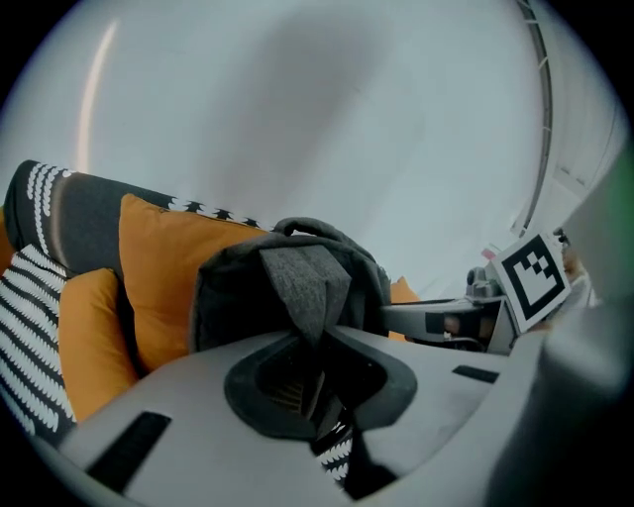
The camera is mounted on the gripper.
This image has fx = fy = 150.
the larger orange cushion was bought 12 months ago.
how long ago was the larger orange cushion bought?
it was bought 12 months ago.
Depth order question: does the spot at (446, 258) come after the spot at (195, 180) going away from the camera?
Yes
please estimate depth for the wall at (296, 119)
23.1 centimeters
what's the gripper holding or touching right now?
a dark grey fabric item
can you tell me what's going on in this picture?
a fisheye view from a gripper shows its jaws at a dark grey fabric item, with orange cushions, black and white patterned fabric and a pale wall around it.
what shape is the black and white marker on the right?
it's a square.
